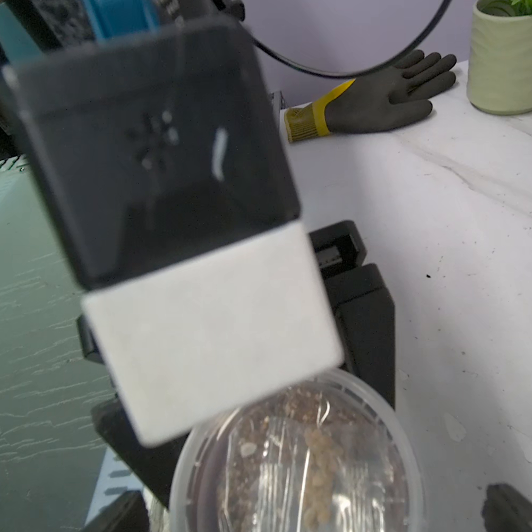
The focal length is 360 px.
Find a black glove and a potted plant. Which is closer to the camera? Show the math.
Black glove: pixel (380, 101), depth: about 44.8 cm
Potted plant: pixel (522, 23), depth: about 33.7 cm
Comparison: 33.7 < 44.8
Answer: potted plant
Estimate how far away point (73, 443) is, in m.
0.287
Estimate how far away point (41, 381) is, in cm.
33.3
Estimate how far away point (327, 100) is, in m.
0.491
